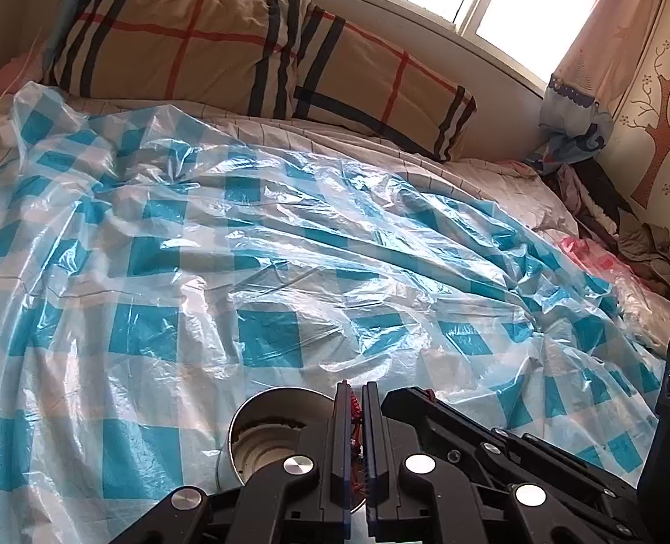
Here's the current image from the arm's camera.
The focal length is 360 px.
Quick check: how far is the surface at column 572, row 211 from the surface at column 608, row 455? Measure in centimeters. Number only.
108.6
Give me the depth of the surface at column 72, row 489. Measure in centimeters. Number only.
14.4
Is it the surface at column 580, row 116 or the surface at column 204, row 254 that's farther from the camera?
surface at column 580, row 116
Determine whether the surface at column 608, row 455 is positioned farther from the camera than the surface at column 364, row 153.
Nope
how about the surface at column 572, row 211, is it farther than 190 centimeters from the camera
Nope
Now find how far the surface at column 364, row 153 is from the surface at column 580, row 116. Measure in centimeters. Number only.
93.8
